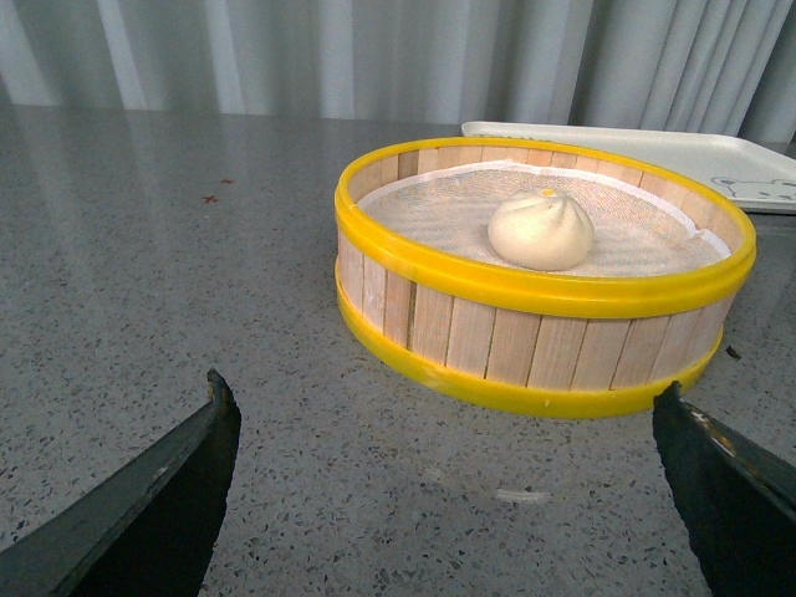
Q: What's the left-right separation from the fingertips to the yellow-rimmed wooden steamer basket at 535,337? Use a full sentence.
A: Lining my fingers up with the yellow-rimmed wooden steamer basket at 535,337 takes a sideways move of 4 cm to the right.
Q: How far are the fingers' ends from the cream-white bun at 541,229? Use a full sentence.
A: Right now, the cream-white bun at 541,229 is 19 cm from the gripper tips.
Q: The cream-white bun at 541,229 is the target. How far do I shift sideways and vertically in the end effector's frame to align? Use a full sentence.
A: To line the gripper up with the cream-white bun at 541,229 in its own frame, it should move 7 cm to the right and 3 cm down.
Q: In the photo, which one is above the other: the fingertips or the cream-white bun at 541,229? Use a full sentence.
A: In the photo, the cream-white bun at 541,229 is above the fingertips.
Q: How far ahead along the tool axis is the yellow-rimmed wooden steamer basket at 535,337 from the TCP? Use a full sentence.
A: The approach depth from the fingertips to the yellow-rimmed wooden steamer basket at 535,337 is about 8 cm.
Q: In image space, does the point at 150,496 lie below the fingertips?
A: Yes.
